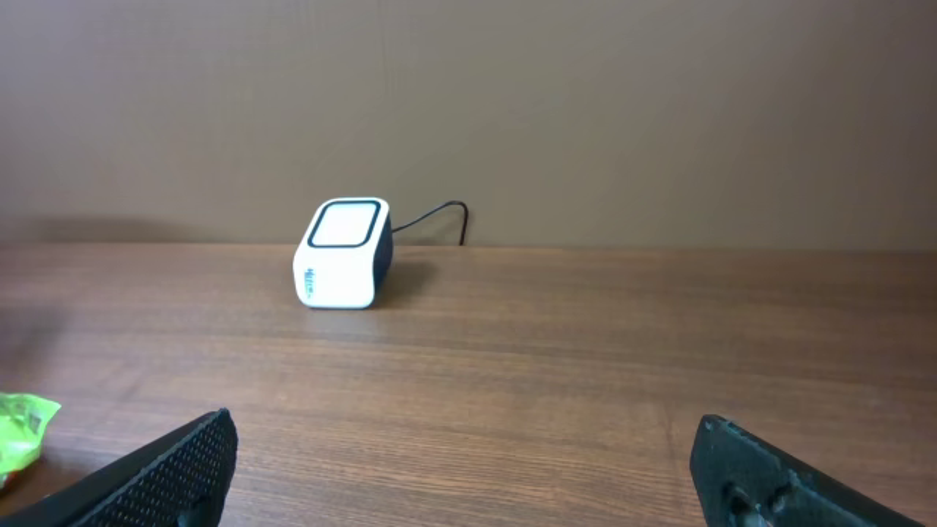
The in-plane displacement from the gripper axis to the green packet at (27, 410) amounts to 29.6 cm left and 15.2 cm down.
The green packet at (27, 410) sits 31.8 cm from the camera.
